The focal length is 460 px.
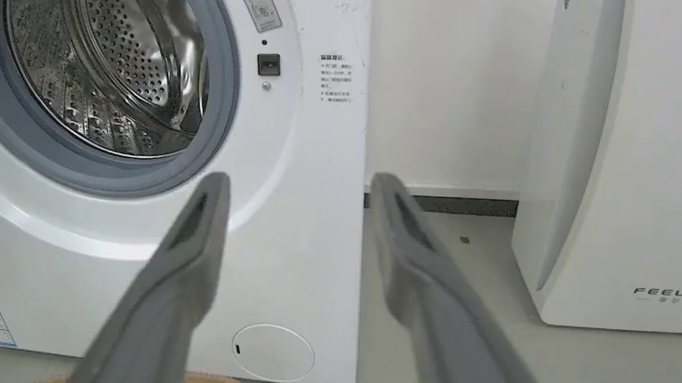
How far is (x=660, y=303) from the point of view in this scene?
741 millimetres

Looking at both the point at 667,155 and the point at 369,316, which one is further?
the point at 369,316

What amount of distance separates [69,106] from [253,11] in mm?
488

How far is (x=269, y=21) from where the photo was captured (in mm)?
420

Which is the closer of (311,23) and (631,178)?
(311,23)

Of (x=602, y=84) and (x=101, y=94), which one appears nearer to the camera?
(x=602, y=84)

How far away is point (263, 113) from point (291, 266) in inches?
7.39

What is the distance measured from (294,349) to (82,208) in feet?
1.08

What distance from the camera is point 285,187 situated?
491 mm

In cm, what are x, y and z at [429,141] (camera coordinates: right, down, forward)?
(18.7, -10.8, 99.0)

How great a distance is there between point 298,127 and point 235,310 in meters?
0.27

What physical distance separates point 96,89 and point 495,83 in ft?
2.52

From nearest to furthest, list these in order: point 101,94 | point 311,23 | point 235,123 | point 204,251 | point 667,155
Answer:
point 204,251 → point 311,23 → point 235,123 → point 667,155 → point 101,94

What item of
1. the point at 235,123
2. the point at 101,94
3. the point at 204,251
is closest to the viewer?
the point at 204,251

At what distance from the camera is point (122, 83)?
2.751 feet

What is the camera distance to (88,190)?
1.749 feet

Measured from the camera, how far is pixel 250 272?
0.55 metres

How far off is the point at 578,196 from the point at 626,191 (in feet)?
0.23

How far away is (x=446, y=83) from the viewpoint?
3.036ft

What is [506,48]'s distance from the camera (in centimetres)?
88.6

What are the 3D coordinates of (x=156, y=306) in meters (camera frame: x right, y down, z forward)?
(-0.031, 0.020, 0.076)

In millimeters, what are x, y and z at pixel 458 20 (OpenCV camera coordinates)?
(221, -324, 867)

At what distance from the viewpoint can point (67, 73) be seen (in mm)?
748
